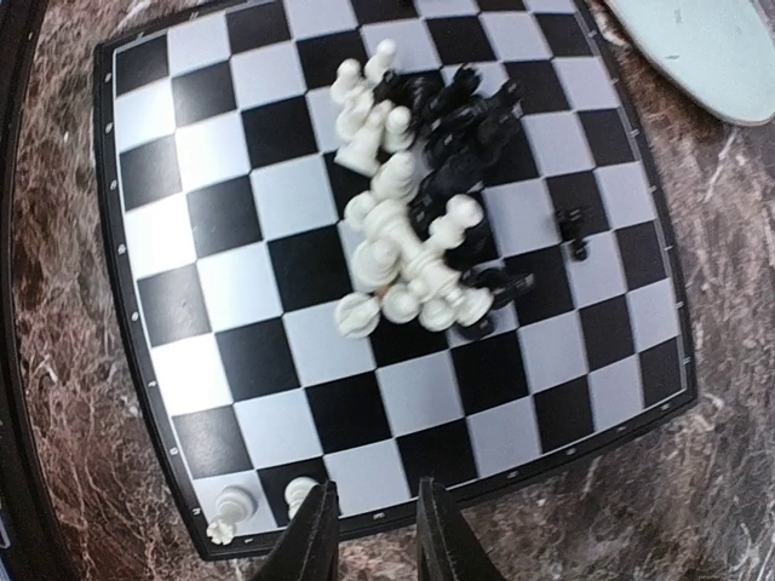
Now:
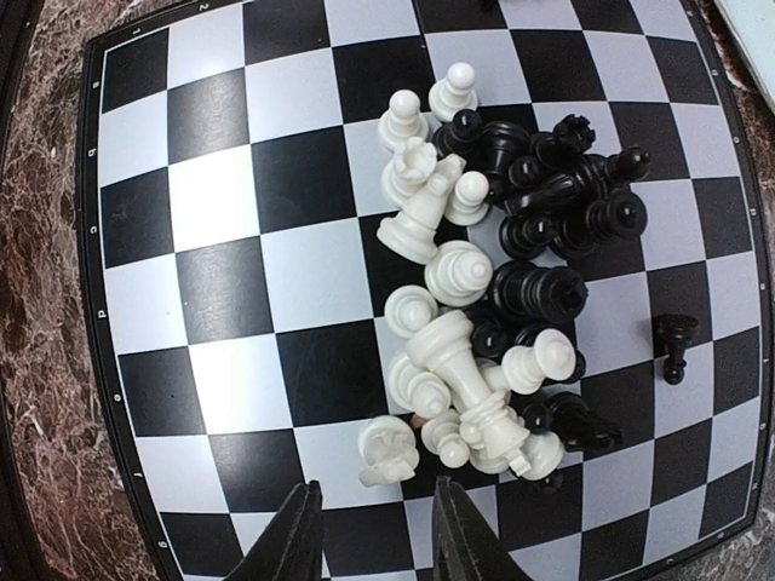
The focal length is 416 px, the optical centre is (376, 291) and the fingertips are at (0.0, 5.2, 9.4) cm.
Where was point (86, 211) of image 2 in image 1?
[106, 173]
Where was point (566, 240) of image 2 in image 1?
[473, 154]
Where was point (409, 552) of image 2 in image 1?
[385, 417]
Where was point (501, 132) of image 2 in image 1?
[419, 82]
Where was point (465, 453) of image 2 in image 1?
[414, 306]
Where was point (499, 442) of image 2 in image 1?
[434, 280]
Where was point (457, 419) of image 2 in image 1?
[404, 282]
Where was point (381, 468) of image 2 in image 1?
[350, 316]
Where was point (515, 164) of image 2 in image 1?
[428, 101]
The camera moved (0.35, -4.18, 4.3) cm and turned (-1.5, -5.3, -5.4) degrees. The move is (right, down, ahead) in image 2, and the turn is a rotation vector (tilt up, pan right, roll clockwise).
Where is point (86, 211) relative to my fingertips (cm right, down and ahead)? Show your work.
In image 1: (106, 173)
Lens distortion: large, but it mostly cancels out here
Corrected for the turn = (106, 173) rotated by (1.5, 5.3, 5.4) degrees = (168, 145)
Parallax in x = 168 - 86 = 82 px
Pixels from centre = 168 - 376 = -208 px
Depth = (focal length * move right - pixels from centre * move ahead) / parallax = (416 * 0.35 - (-208) * 4.3) / 82 = (145.6 - (-894.4)) / 82 = 1040 / 82 = 12.7 cm
Right of the camera ~ -10.8 cm
Down from the camera ~ -3.0 cm
From the fingertips = (right, down, depth) - fingertips = (-10.8, -3.0, 12.7) - (0.0, 5.2, 9.4) = (-10.8, -8.2, 3.3) cm
Between the fingers? no
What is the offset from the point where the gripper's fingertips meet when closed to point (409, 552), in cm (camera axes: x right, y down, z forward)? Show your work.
In image 1: (385, 417)
Lens distortion: too large to triangulate
Depth ~ 12.7 cm
Right of the camera ~ 1.2 cm
Down from the camera ~ 9.3 cm
From the fingertips = (right, down, depth) - fingertips = (1.2, 9.3, 12.7) - (0.0, 5.2, 9.4) = (1.2, 4.1, 3.3) cm
Between the fingers? no
